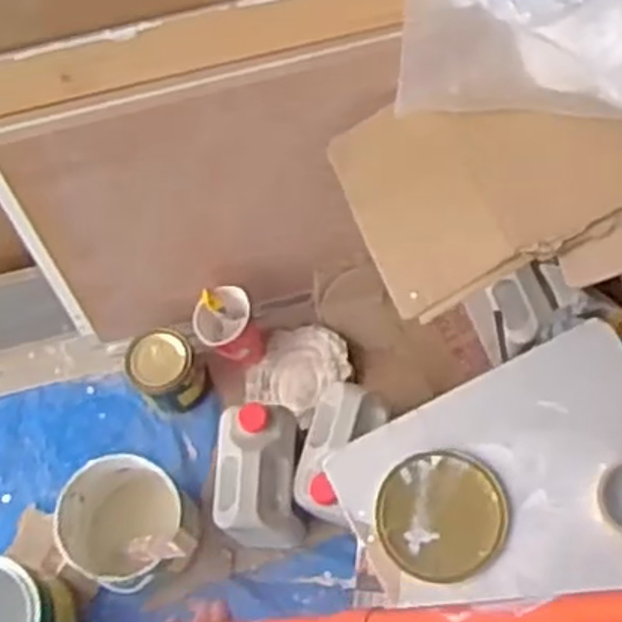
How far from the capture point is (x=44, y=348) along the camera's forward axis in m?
1.624

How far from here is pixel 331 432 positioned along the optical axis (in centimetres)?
132.8

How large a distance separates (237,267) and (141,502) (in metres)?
0.378

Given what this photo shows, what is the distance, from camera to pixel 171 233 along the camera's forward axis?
1405 mm

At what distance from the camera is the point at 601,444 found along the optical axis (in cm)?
119.0

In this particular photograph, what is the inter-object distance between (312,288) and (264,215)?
0.176m

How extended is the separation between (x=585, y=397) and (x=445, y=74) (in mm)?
435

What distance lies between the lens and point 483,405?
1.187 meters

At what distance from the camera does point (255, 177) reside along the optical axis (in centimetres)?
139.5

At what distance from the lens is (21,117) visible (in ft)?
3.983

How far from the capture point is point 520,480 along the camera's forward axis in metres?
1.167

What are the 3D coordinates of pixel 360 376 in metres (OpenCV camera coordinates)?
(0.082, 0.107, 1.582)

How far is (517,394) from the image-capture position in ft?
3.933

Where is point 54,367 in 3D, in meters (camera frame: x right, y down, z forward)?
(-0.409, 0.092, 1.598)

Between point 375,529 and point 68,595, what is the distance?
0.563 metres

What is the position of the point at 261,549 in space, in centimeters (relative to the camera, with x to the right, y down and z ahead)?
(-7.4, 36.4, 149.1)
